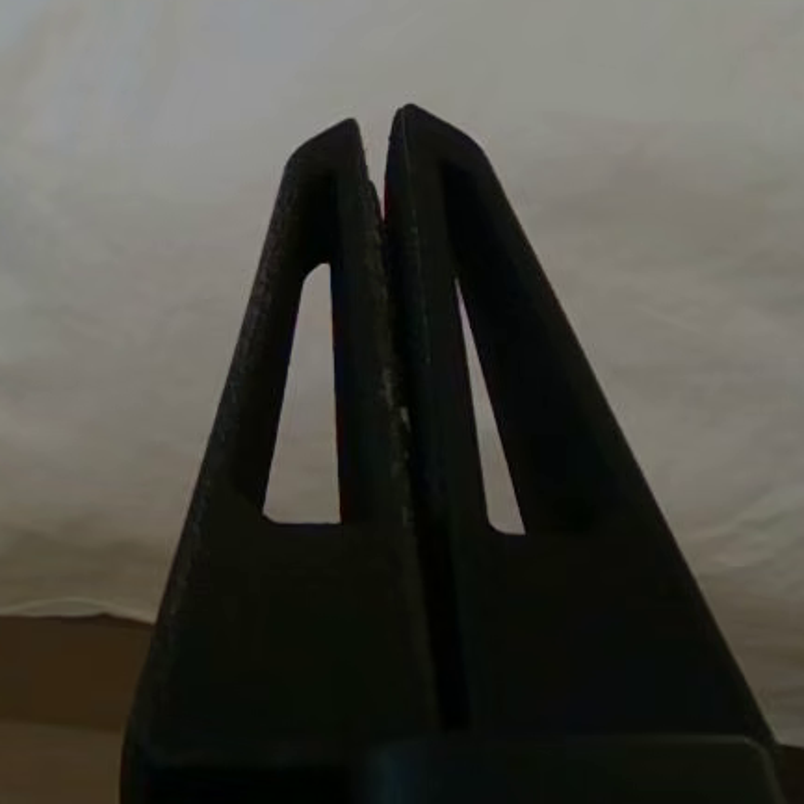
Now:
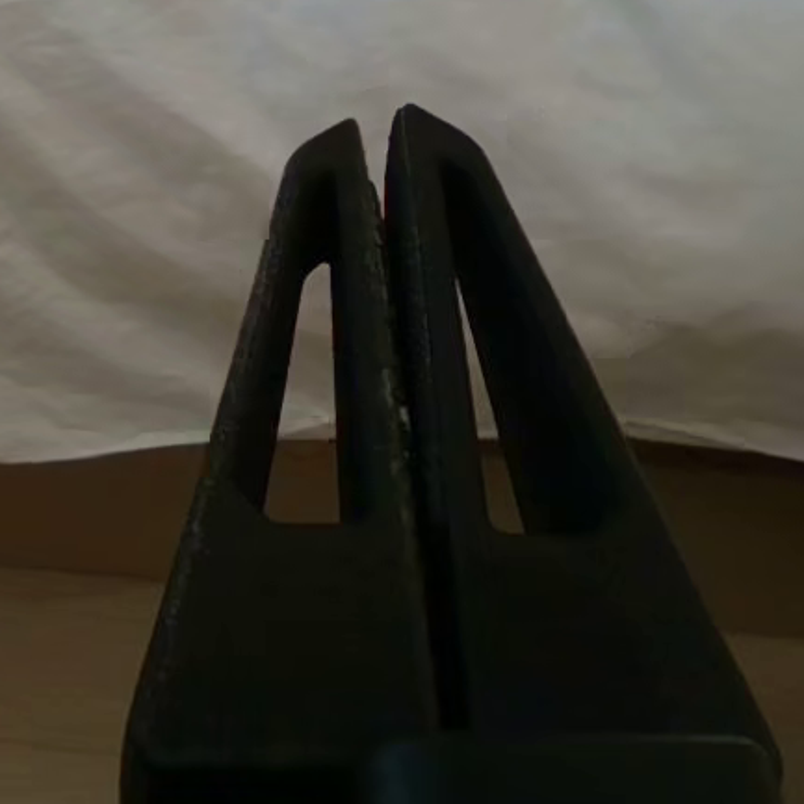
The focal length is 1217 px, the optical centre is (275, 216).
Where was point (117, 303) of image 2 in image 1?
out of view
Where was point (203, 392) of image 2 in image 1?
out of view
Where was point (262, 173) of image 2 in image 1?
out of view
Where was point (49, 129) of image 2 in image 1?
out of view
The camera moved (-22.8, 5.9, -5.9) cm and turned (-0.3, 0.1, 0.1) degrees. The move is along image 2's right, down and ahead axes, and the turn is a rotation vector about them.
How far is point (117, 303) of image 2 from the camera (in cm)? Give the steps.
Match in image 1: out of view, so can't triangulate
Estimated depth ≈ 49.4 cm
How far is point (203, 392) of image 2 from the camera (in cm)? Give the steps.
Match in image 1: out of view, so can't triangulate
Estimated depth ≈ 51.0 cm
